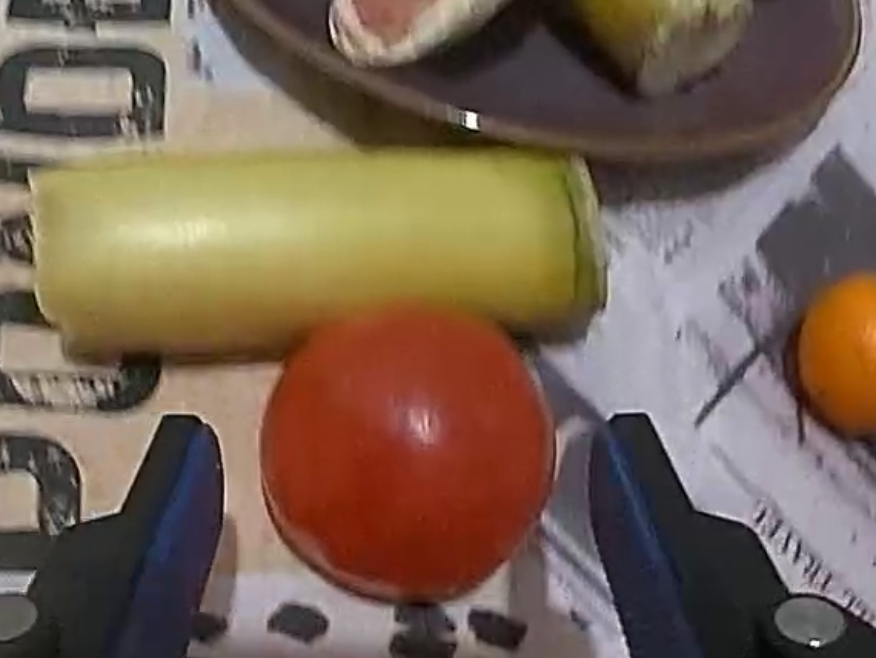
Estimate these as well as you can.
Does dragging the orange at 866,355 leftward take it away from the middle of the image?
Answer: no
If a detector's box for the red tomato at 404,425 landed squarely on the orange at 866,355, is the box displaced to the left or right of where it belongs?
Answer: right
